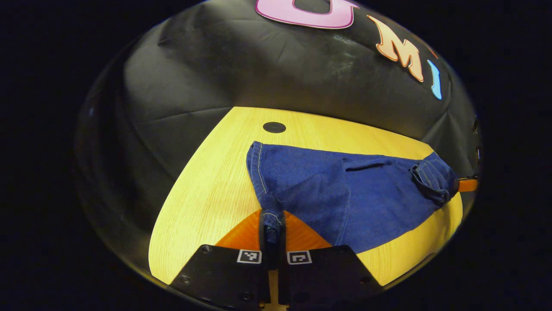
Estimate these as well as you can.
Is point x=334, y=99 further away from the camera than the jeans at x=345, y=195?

yes

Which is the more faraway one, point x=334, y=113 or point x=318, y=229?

point x=334, y=113

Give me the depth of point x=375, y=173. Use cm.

23.0 cm

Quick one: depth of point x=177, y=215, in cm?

14.1 cm

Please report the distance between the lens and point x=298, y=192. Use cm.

18.2 cm

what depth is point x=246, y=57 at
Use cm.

29.0 cm

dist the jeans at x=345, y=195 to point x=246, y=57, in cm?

44.7 cm

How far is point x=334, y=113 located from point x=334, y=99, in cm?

6.1 cm

